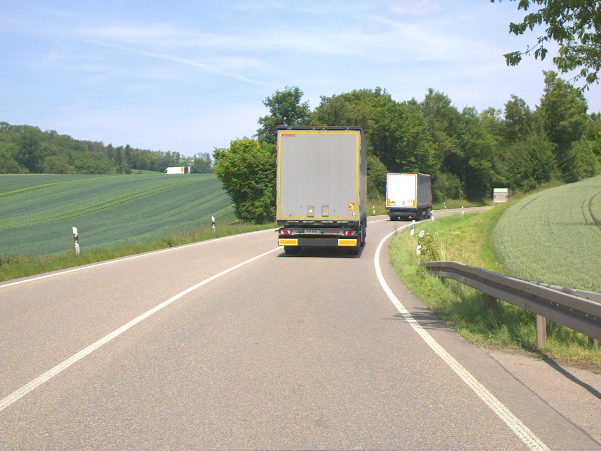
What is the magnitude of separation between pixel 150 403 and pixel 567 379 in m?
3.98

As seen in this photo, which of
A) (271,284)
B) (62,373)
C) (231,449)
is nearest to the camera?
(231,449)

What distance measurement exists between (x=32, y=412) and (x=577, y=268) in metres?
48.5

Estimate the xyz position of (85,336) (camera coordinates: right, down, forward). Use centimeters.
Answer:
(-253, 129, 1509)

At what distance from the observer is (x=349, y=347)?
14152mm

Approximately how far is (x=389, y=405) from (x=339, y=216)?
2802cm

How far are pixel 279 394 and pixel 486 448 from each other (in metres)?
2.70

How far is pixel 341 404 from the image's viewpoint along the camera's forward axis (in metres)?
10.0

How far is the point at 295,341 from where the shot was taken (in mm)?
14854

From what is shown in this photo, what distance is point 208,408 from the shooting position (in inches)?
387

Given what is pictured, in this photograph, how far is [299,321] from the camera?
17391 millimetres

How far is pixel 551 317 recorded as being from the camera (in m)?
13.2

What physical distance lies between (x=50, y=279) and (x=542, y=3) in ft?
49.9

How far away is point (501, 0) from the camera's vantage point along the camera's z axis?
14.7 m

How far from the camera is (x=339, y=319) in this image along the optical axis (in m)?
17.7

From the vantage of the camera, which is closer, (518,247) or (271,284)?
(271,284)

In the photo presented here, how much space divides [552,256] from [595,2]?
50089mm

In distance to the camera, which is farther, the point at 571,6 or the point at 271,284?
the point at 271,284

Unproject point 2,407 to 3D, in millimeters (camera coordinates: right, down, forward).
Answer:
(-2235, 1360, 9663)

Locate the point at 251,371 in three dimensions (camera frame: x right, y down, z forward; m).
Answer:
(-0.45, 1.35, 11.93)

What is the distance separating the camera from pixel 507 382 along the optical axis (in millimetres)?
11403

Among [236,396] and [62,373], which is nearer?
[236,396]

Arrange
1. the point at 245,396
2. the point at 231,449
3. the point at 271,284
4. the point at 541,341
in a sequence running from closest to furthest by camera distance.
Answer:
1. the point at 231,449
2. the point at 245,396
3. the point at 541,341
4. the point at 271,284
